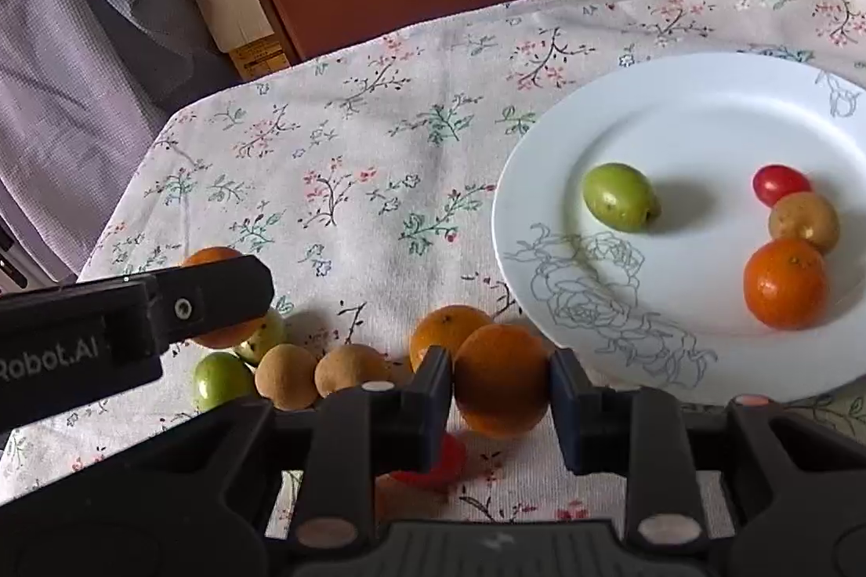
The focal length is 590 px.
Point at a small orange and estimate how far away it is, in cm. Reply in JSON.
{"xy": [785, 283], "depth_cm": 17.9}
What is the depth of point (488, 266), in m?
0.256
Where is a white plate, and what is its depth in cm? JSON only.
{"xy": [701, 105], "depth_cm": 28.7}
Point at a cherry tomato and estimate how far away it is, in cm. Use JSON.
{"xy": [780, 183], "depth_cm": 22.0}
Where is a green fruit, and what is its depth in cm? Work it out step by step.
Position in the image: (619, 197)
Edge pixels: (597, 165), (643, 230)
Size in the image = √((643 − 597)² + (230 − 165)²) = 80 px
Actual size ≈ 3.3 cm
Distance = focal length × actual size / size in the image = 590 × 3.3 / 80 = 24.3 cm
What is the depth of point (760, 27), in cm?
32.9
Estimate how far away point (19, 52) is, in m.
0.443
